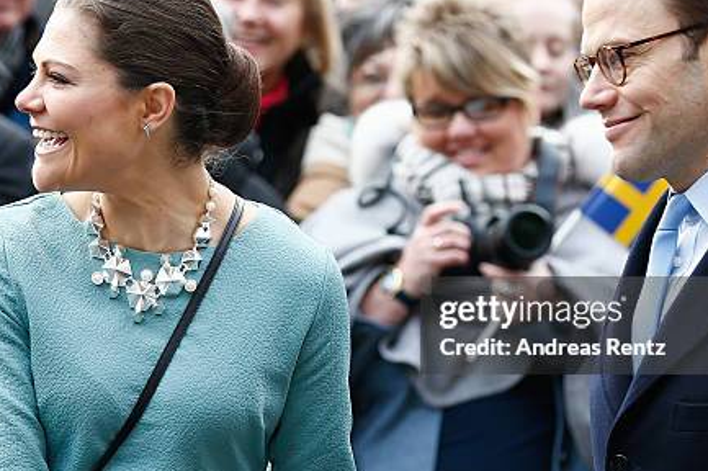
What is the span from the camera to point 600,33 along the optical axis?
6380 mm

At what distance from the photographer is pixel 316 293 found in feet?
20.9

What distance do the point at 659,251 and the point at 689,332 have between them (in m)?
0.47

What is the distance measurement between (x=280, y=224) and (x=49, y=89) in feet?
1.88

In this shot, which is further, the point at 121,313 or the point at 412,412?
the point at 412,412

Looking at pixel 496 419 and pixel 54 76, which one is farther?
pixel 496 419

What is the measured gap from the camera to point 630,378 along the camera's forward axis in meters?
6.45

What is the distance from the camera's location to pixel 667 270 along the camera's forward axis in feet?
21.5

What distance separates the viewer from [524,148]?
9.42m

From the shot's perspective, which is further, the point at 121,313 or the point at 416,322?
the point at 416,322

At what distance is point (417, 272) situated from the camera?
28.9ft

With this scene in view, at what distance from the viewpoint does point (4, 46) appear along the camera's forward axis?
436 inches

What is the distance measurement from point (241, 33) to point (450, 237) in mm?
2351

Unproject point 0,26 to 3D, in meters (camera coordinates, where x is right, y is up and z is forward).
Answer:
(-1.11, 0.66, 11.04)

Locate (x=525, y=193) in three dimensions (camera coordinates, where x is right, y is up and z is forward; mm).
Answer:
(453, 110, 9261)

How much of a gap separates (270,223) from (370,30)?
16.3ft

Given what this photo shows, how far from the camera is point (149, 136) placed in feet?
20.9

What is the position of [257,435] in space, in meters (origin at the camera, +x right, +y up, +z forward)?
(-0.17, -0.36, 6.24)

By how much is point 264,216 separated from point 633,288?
731 millimetres

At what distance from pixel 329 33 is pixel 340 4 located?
114 centimetres

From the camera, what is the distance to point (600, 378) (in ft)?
21.8
